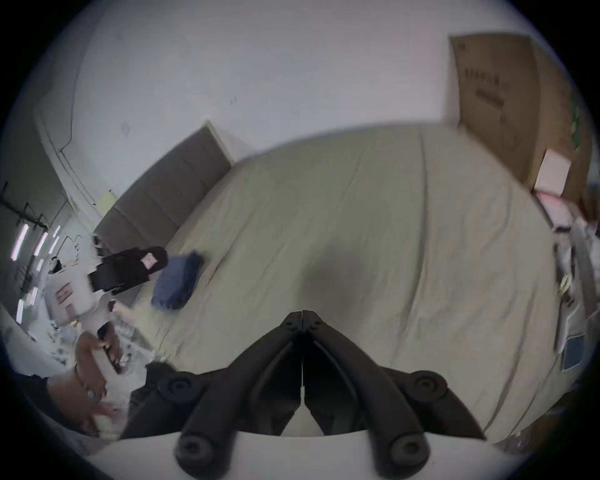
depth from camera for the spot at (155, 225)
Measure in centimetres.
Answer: around 69.7 centimetres
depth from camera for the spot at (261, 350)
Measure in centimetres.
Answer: around 7.0 centimetres
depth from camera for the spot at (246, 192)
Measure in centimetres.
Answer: around 71.9 centimetres
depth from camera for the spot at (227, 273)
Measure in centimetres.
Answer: around 44.0 centimetres
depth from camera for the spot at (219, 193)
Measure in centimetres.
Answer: around 86.1 centimetres
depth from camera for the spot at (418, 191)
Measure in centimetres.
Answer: around 38.0 centimetres
